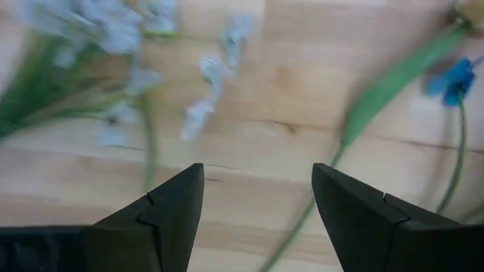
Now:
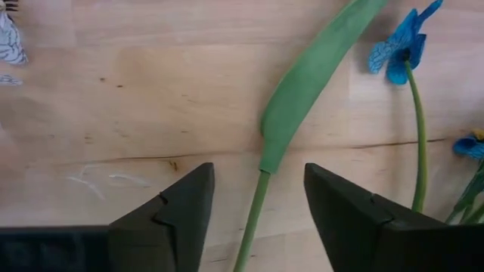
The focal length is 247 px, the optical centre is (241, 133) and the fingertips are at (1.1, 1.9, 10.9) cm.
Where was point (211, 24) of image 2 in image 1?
[329, 56]
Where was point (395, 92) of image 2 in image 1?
[448, 111]
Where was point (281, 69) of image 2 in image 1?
[365, 84]
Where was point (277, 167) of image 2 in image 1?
[352, 142]
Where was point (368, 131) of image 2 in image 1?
[422, 134]
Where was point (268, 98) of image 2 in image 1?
[352, 100]
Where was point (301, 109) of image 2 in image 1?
[372, 112]
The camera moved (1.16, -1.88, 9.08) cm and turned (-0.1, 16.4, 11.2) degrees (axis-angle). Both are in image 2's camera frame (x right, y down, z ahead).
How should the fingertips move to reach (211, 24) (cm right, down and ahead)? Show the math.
In image 1: (329, 56)
Lens distortion: small
With the camera's turn undone = (329, 56) rotated by (0.1, -16.4, -11.2) degrees = (240, 51)
Parallax in x = 240 - 211 = 29 px
Pixels from centre = 240 - 241 = -1 px
Depth = (focal length * move right - pixels from centre * move ahead) / parallax = (247 * 1.16 - (-1) * 9.08) / 29 = (286.52 - (-9.08)) / 29 = 295.6 / 29 = 10.2 cm
Right of the camera = (x - centre x) * depth / focal length = (211 - 241) * 10.2 / 247 = -1.2 cm
Down from the camera = (y - centre y) * depth / focal length = (24 - 133) * 10.2 / 247 = -4.5 cm
From the fingertips = (right, down, depth) - fingertips = (-1.2, -4.5, 10.2) - (1.1, 1.9, 10.9) = (-2.3, -6.4, -0.7) cm
If I closed now, would that point be between the fingertips? no
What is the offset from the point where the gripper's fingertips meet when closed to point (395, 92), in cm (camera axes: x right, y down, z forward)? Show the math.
In image 1: (448, 111)
Lens distortion: small
With the camera's turn undone = (448, 111) rotated by (0.1, -16.4, -11.2) degrees = (343, 87)
Parallax in x = 343 - 395 = -52 px
Pixels from centre = 343 - 241 = 102 px
Depth = (focal length * move right - pixels from centre * move ahead) / parallax = (247 * 1.16 - 102 * 9.08) / (-52) = (286.52 - 926.16) / (-52) = -639.64 / (-52) = 12.3 cm
Right of the camera = (x - centre x) * depth / focal length = (395 - 241) * 12.3 / 247 = 7.7 cm
Down from the camera = (y - centre y) * depth / focal length = (92 - 133) * 12.3 / 247 = -2.0 cm
From the fingertips = (right, down, depth) - fingertips = (7.7, -2.0, 12.3) - (1.1, 1.9, 10.9) = (6.6, -3.9, 1.4) cm
If I closed now, would that point be between the fingertips? no
